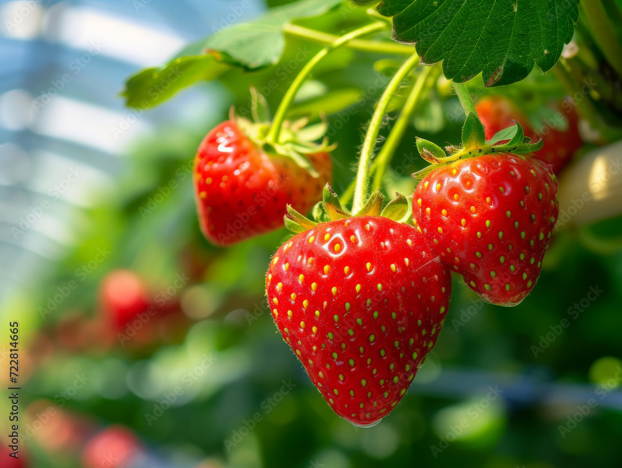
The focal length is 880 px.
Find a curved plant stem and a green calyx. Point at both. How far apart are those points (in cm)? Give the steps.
Curved plant stem: at (375, 131), depth ~ 18.4 cm
Green calyx: at (476, 145), depth ~ 17.6 cm
Difference in the image plane ~ 2.0 cm
Depth difference = 18.4 - 17.6 = 0.8 cm
Total distance = sqrt(difference in the image plane**2 + depth difference**2) = sqrt(2.0**2 + 0.8**2) = 2.2 cm
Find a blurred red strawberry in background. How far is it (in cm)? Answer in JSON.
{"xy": [546, 130], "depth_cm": 22.8}
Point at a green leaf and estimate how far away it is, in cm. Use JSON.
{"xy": [170, 79], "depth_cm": 22.7}
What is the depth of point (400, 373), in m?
0.175
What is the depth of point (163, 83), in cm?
22.9
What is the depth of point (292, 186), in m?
0.217
